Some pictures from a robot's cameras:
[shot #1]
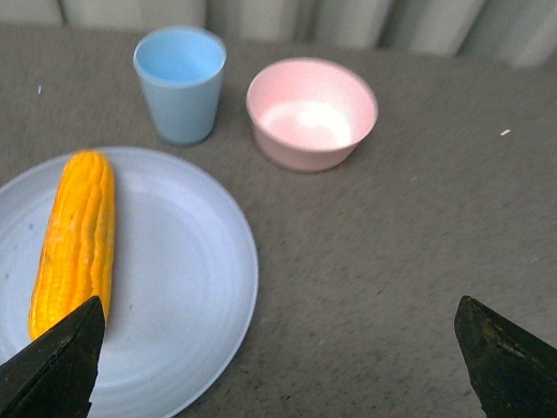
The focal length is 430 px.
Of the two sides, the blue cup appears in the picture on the left.
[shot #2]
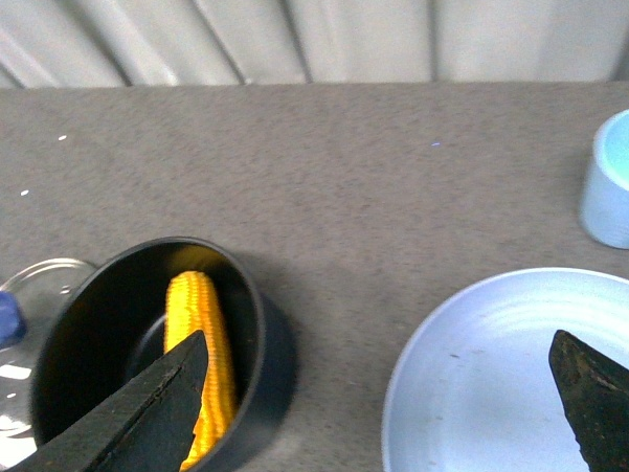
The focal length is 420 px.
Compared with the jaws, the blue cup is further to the right in the image.
